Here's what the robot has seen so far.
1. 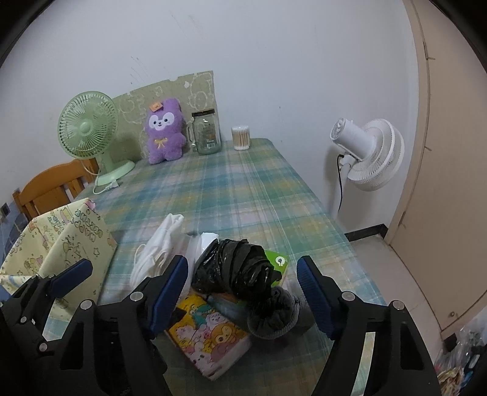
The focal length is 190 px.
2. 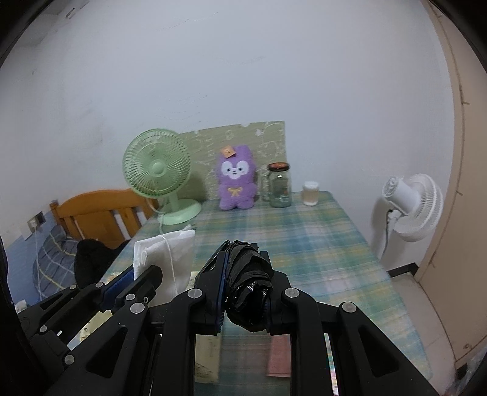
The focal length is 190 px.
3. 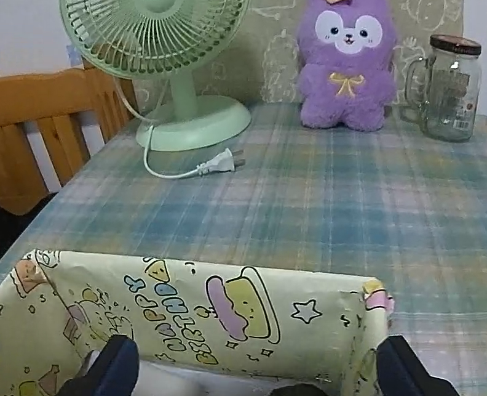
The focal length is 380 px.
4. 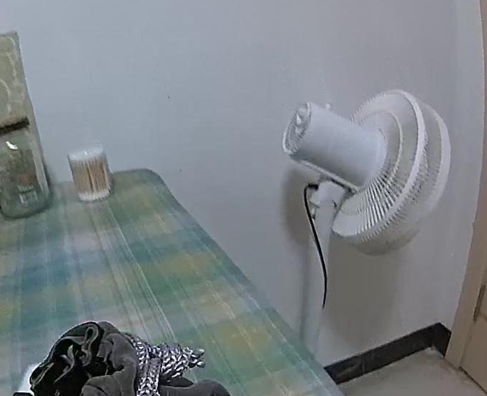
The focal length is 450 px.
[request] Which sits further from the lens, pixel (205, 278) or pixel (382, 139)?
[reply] pixel (382, 139)
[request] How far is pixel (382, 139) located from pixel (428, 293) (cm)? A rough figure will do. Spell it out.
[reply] sixty-nine centimetres
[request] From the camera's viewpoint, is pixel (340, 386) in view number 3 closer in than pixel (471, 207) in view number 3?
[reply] yes
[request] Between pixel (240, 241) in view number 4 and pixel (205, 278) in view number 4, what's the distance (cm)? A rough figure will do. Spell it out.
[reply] fifty centimetres
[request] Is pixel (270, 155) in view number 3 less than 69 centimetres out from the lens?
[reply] yes
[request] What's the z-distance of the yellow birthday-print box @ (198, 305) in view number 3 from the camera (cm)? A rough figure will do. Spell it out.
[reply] eighteen centimetres
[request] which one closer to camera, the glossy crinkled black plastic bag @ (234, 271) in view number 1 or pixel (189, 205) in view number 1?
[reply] the glossy crinkled black plastic bag @ (234, 271) in view number 1
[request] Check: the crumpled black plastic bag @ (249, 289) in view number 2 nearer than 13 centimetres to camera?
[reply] yes
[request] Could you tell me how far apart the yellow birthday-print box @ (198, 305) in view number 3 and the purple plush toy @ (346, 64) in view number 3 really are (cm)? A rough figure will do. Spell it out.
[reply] forty centimetres
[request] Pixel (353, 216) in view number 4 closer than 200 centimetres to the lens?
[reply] yes
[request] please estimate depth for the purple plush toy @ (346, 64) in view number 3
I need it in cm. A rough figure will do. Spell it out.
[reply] forty-seven centimetres
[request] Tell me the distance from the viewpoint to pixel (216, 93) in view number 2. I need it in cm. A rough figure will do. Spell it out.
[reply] fifty-six centimetres
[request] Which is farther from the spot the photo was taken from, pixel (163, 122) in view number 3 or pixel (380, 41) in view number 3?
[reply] pixel (163, 122) in view number 3
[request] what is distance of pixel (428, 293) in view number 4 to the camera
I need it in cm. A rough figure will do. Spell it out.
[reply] one hundred twenty-two centimetres
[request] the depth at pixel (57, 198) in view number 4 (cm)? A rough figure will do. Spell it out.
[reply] sixty-five centimetres
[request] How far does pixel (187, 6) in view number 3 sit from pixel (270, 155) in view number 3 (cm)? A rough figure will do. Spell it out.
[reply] twenty-one centimetres
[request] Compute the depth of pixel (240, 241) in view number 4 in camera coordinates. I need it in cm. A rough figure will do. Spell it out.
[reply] ninety centimetres
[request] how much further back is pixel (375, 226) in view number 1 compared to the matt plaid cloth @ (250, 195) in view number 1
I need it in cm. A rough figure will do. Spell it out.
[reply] seventy-one centimetres
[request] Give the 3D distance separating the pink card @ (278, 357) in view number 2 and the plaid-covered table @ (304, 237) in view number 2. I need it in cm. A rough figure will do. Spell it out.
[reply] thirty-two centimetres
